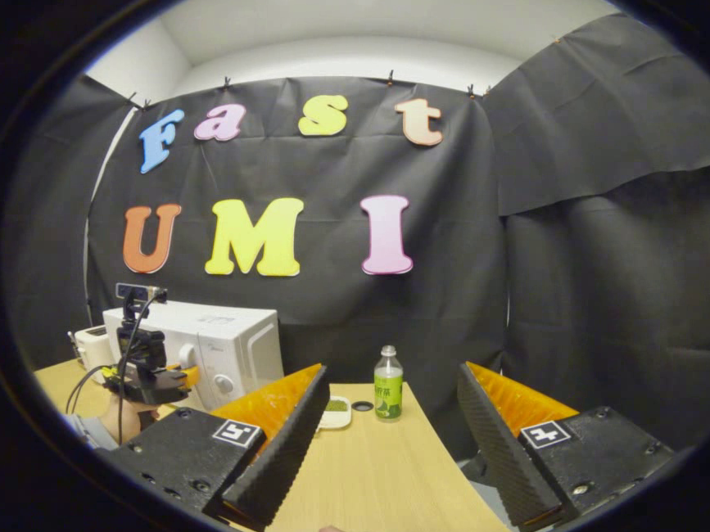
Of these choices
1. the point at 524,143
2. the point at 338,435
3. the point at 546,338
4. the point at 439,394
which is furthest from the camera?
the point at 439,394

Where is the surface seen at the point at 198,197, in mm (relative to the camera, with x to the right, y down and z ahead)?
(-614, -292, 859)

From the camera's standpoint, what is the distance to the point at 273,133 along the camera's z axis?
2.929ft

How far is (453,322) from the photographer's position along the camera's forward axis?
2.851 feet

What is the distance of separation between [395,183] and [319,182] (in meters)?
0.27

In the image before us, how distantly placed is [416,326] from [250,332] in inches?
22.04

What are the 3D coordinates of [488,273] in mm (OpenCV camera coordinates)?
(476, 33, 859)

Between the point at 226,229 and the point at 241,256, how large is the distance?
13.2cm

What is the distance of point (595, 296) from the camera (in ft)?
1.51

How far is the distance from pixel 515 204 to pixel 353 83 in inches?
35.78

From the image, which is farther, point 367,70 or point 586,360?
point 367,70

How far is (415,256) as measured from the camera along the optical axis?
874mm

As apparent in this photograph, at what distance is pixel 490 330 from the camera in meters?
0.86

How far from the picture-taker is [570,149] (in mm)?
502

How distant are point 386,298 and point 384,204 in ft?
1.19

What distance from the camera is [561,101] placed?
0.47 metres

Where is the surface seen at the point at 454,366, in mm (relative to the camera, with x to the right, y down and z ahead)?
(355, 423, 858)

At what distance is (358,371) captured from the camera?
2.768 ft

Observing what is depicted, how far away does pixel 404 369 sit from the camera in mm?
852

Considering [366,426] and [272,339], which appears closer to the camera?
[366,426]

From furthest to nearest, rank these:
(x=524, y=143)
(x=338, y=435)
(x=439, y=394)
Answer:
(x=439, y=394) → (x=524, y=143) → (x=338, y=435)

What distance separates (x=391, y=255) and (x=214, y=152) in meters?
0.85

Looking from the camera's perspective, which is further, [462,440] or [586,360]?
[462,440]
